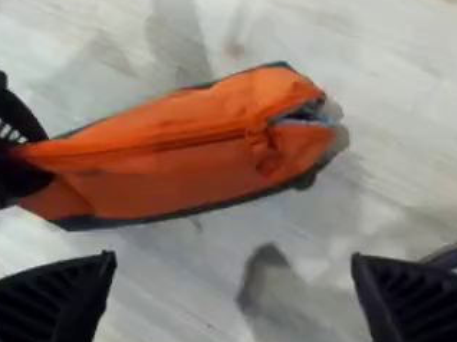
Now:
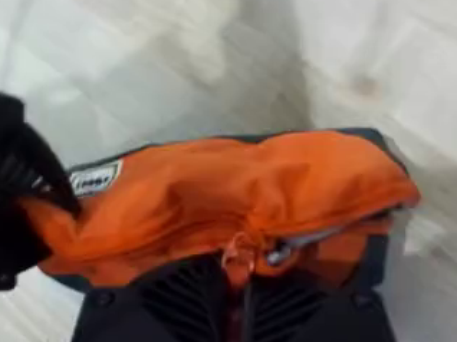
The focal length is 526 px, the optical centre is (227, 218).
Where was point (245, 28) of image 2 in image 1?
[149, 24]
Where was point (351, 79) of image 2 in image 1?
[225, 48]
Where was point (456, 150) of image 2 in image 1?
hidden
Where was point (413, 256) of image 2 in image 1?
hidden
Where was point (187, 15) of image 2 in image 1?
[107, 22]
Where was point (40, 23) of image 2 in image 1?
out of view
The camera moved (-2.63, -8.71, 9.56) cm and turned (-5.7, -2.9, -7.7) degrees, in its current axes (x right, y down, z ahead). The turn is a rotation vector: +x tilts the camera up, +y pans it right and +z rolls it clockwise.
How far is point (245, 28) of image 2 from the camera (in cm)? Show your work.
Same point in image 1: (149, 24)
Lens distortion: small
With the camera's turn undone = (149, 24) rotated by (5.7, 2.9, 7.7) degrees = (204, -44)
Shift in y = -44 − 28 = -72 px
Pixels from centre = -44 − 218 = -262 px
Depth = (focal length × move down − pixels from centre × move ahead) / shift = (526 × (-8.71) − (-262) × 9.56) / (-72) = (-4581.46 − (-2504.72)) / (-72) = -2076.74 / (-72) = 28.8 cm
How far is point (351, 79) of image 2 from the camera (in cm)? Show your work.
Same point in image 1: (225, 48)
Lens distortion: small
With the camera's turn undone = (225, 48) rotated by (5.7, 2.9, 7.7) degrees = (279, -9)
Shift in y = -9 − 79 = -88 px
Pixels from centre = -9 − 218 = -227 px
Depth = (focal length × move down − pixels from centre × move ahead) / shift = (526 × (-8.71) − (-227) × 9.56) / (-88) = (-4581.46 − (-2170.12)) / (-88) = -2411.34 / (-88) = 27.4 cm
